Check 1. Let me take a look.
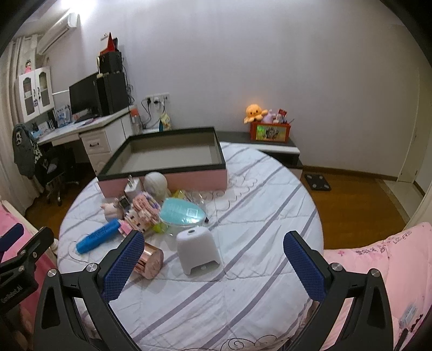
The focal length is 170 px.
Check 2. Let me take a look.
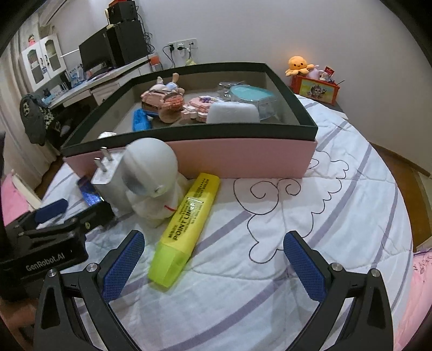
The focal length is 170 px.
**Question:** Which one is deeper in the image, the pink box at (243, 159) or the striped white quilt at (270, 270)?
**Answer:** The pink box is further away.

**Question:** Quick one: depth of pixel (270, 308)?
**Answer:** Somewhere near 8.6 cm.

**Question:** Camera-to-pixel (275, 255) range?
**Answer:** 10.9 cm from the camera.

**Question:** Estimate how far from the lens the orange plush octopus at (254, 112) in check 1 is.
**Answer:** Looks like 119.8 cm.

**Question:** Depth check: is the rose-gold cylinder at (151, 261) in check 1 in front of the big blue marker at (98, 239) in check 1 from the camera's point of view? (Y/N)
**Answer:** Y

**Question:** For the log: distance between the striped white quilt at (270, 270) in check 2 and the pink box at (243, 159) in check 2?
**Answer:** I get 9.0 cm.

